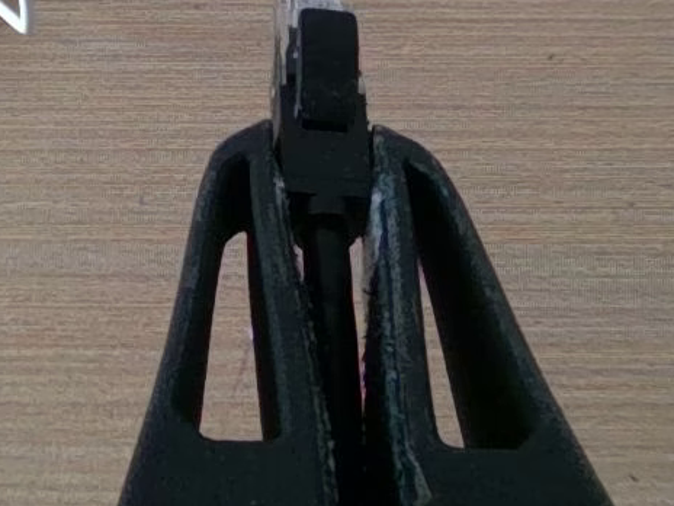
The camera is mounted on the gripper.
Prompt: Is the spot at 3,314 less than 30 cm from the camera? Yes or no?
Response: yes

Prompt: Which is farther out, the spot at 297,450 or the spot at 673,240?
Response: spot at 673,240

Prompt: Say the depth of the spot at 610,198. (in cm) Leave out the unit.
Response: 21.8

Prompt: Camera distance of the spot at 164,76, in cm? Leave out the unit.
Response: 23.3

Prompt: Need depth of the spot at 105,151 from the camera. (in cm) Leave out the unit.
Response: 22.3

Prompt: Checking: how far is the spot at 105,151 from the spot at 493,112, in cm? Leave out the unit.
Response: 9.3

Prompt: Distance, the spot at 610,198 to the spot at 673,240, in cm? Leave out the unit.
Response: 1.6

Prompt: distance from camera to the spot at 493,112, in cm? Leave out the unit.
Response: 22.8

